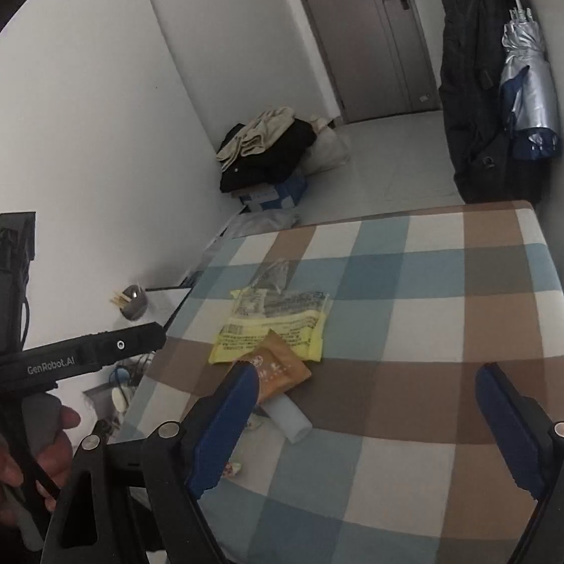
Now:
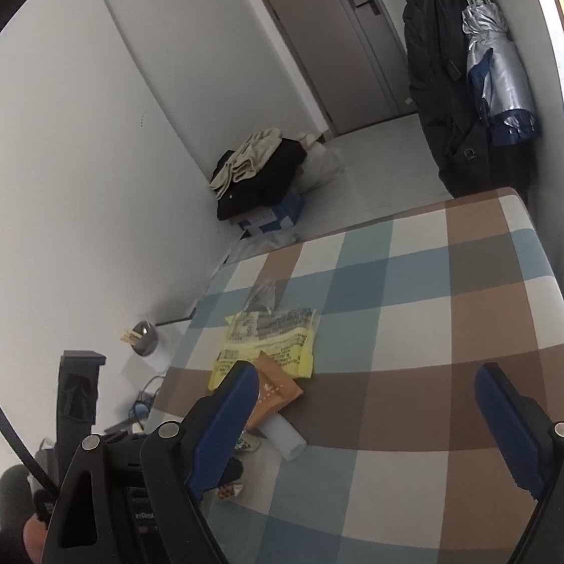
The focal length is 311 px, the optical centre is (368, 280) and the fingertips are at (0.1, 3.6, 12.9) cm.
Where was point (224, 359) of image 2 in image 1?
[228, 333]
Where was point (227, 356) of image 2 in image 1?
[231, 330]
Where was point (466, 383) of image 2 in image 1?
[469, 381]
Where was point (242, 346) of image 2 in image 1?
[248, 322]
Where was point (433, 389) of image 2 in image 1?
[443, 384]
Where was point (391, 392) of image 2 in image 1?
[400, 383]
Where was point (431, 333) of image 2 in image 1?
[443, 330]
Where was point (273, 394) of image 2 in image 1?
[280, 374]
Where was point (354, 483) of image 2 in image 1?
[358, 469]
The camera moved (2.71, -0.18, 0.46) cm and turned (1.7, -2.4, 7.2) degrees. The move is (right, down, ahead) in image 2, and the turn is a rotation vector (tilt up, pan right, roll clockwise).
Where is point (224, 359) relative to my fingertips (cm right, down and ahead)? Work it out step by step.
Same point in image 1: (228, 333)
Lens distortion: too large to triangulate
Estimated depth ≈ 29.7 cm
Right of the camera ≈ -15.4 cm
Down from the camera ≈ 8.4 cm
From the fingertips = (right, down, depth) − fingertips = (-15.4, 8.4, 29.7) − (0.1, 3.6, 12.9) = (-15.5, 4.8, 16.8) cm
Would closing now pinch that exact spot? no
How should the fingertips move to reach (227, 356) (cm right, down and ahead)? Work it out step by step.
Same point in image 1: (231, 330)
Lens distortion: too large to triangulate
Estimated depth ≈ 29.9 cm
Right of the camera ≈ -15.0 cm
Down from the camera ≈ 8.1 cm
From the fingertips = (right, down, depth) − fingertips = (-15.0, 8.1, 29.9) − (0.1, 3.6, 12.9) = (-15.1, 4.5, 17.0) cm
Would closing now pinch that exact spot? no
